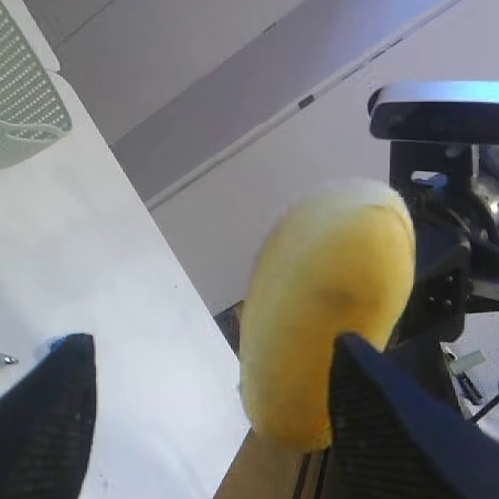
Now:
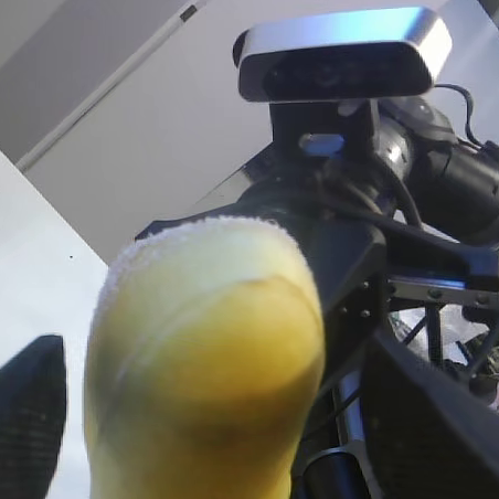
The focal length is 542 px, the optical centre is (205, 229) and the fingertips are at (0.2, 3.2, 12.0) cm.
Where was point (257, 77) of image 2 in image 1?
[386, 121]
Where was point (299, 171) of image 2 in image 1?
[408, 192]
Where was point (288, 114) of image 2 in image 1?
[405, 150]
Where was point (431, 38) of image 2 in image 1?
out of view
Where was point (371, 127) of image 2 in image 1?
[471, 169]
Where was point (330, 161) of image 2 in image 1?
[434, 189]
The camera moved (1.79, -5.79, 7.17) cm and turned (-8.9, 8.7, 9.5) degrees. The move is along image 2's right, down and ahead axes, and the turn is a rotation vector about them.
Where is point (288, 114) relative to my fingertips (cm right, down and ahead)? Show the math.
Same point in image 1: (405, 150)
Lens distortion: small
Without the rotation = (405, 150) rotated by (8.9, -8.7, -9.5) degrees = (299, 41)
Shift in y = 41 - 114 = -73 px
Pixels from centre = 41 - 229 = -188 px
Depth = (focal length * move down - pixels from centre * move ahead) / shift = (542 * (-5.79) - (-188) * 7.17) / (-73) = (-3138.18 - (-1347.96)) / (-73) = -1790.22 / (-73) = 24.5 cm
Right of the camera = (x - centre x) * depth / focal length = (288 - 205) * 24.5 / 542 = 3.8 cm
Down from the camera = (y - centre y) * depth / focal length = (114 - 229) * 24.5 / 542 = -5.2 cm
Offset = (right, down, depth) - fingertips = (3.8, -5.2, 24.5) - (0.2, 3.2, 12.0) = (3.6, -8.4, 12.5) cm
Between the fingers? no
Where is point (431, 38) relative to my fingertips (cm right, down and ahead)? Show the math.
Same point in image 1: out of view, so can't triangulate
Depth ~ 19.4 cm
Right of the camera = (x - centre x) * depth / focal length = (431 - 205) * 19.4 / 542 = 8.1 cm
Down from the camera = (y - centre y) * depth / focal length = (38 - 229) * 19.4 / 542 = -6.8 cm
Offset = (right, down, depth) - fingertips = (8.1, -6.8, 19.4) - (0.2, 3.2, 12.0) = (7.9, -10.0, 7.4) cm
Between the fingers? no
